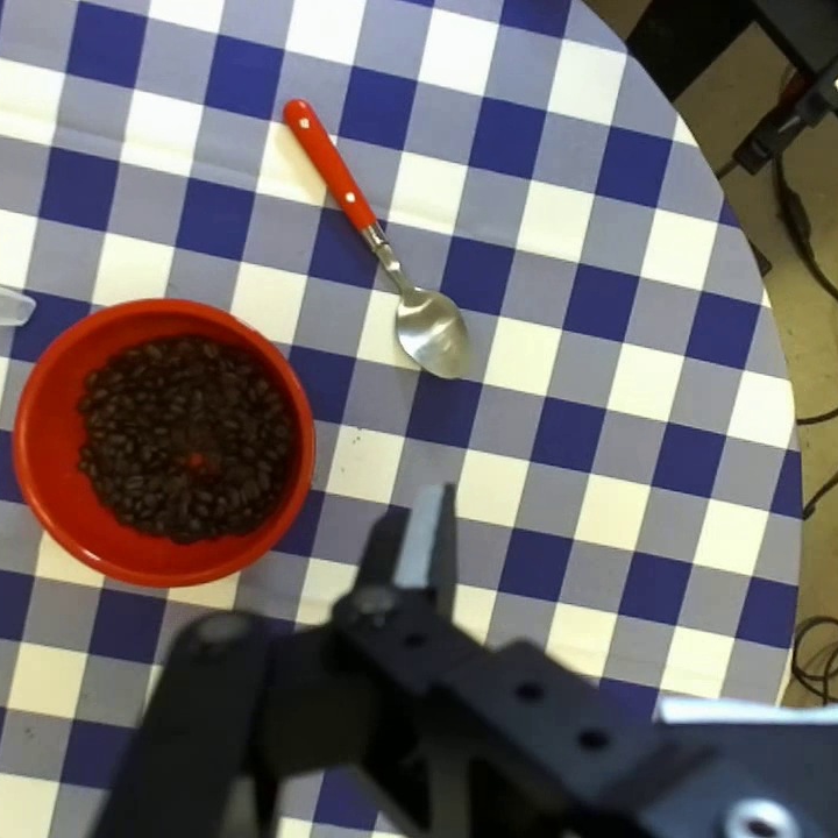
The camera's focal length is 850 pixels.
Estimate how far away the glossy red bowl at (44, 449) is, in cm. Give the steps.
Physical size ≈ 16.1 cm
Edge pixels: (36, 363), (291, 524)
Size in pixels = √((291 - 36)² + (524 - 363)²) = 302 px
Depth = focal length × physical size / size in pixels = 850 × 16.1 / 302 = 45.3 cm
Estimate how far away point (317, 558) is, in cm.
53.9
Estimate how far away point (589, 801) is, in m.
0.078
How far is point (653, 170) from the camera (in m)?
0.536
